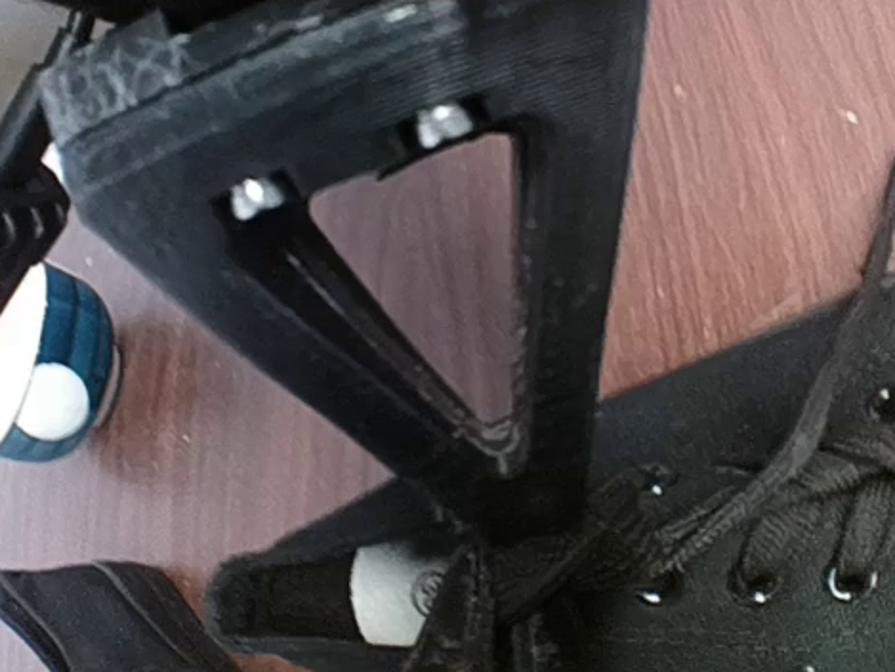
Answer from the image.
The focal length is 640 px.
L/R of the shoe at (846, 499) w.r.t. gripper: right
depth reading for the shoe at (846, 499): 88 millimetres
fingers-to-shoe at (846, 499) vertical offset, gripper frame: up: 12 millimetres
